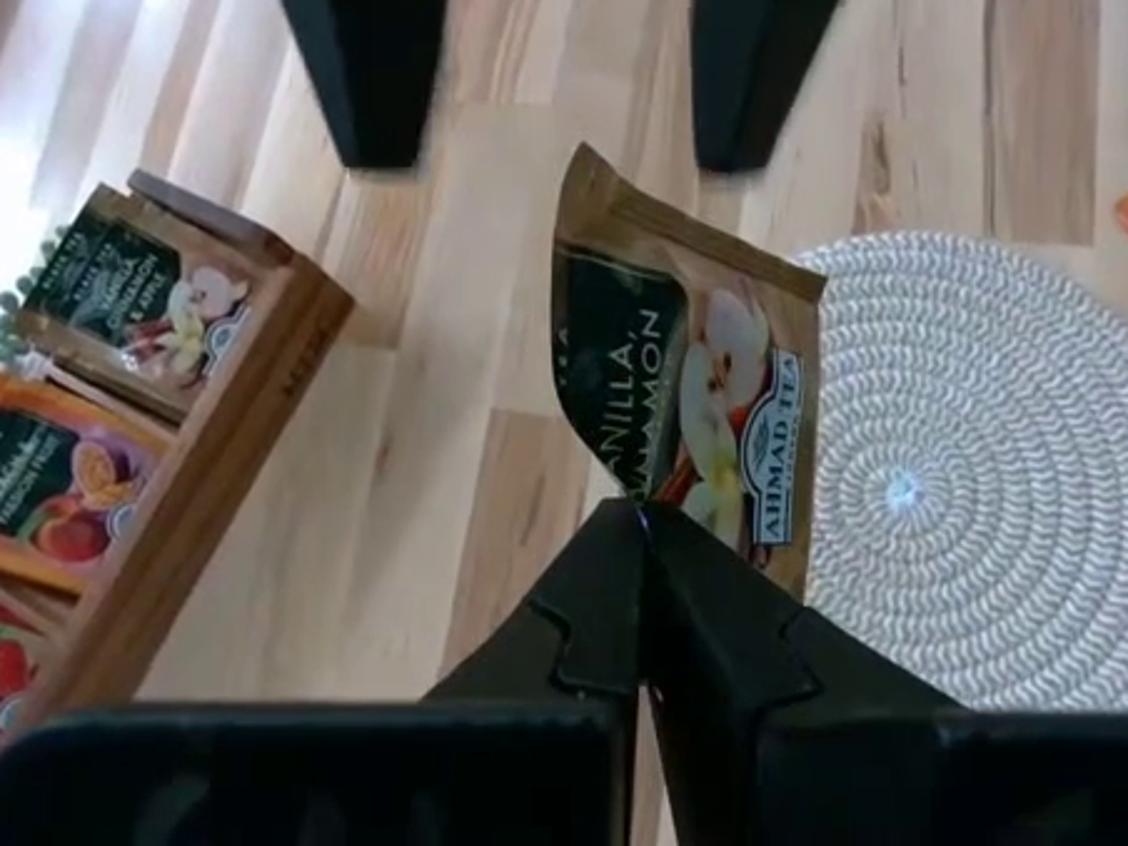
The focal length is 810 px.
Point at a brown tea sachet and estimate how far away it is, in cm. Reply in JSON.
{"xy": [136, 308], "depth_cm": 29.8}
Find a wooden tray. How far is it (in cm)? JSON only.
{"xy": [126, 612], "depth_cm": 29.7}
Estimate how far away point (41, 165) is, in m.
0.390
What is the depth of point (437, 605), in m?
0.307
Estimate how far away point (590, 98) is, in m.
0.352
